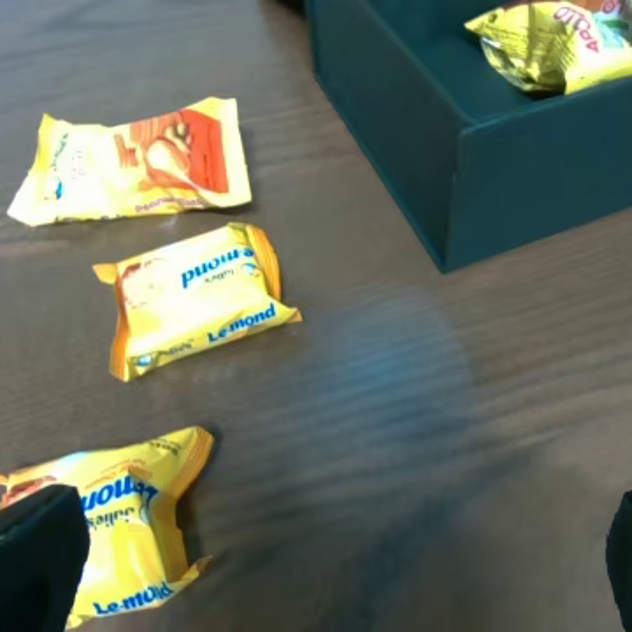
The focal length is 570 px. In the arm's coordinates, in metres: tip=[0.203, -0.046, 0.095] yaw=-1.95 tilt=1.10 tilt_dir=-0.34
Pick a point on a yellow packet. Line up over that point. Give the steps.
Yellow packet: pixel (195, 288)
Going straight down, the gripper lands at: (364, 625)
Error right in the image ~ -0.067 m
Error up in the image ~ 0.123 m
Image right, in the arm's axes = (cos(yaw), sin(yaw)) = (cos(-1.95), sin(-1.95)) = (-0.370, -0.929)
Image up, in the arm's axes = (-sin(yaw), cos(yaw)) = (0.929, -0.370)
Move = error right * image right + error up * image up = -0.067 * (-0.370, -0.929) + 0.123 * (0.929, -0.370) = (0.139, 0.017) m
Target = tip + move = (0.203, -0.046) + (0.139, 0.017) = (0.342, -0.029) m
Length of the move = sqrt(0.139**2 + 0.017**2) = 0.140 m
Lined up to begin with (within 0.02 m)? 0.140 >= 0.02, so no
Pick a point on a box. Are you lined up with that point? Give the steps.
Box: pixel (504, 165)
Going straight down, the gripper lands at: (364, 625)
Error right in the image ~ 0.059 m
Error up in the image ~ 0.148 m
Image right, in the arm's axes = (cos(yaw), sin(yaw)) = (cos(-1.95), sin(-1.95)) = (-0.370, -0.929)
Image up, in the arm's axes = (-sin(yaw), cos(yaw)) = (0.929, -0.370)
Move = error right * image right + error up * image up = 0.059 * (-0.370, -0.929) + 0.148 * (0.929, -0.370) = (0.116, -0.110) m
Target = tip + move = (0.203, -0.046) + (0.116, -0.110) = (0.319, -0.156) m
Length of the move = sqrt(0.116**2 + (-0.110)**2) = 0.160 m
Lined up (within 0.02 m)? 0.160 >= 0.02, so no
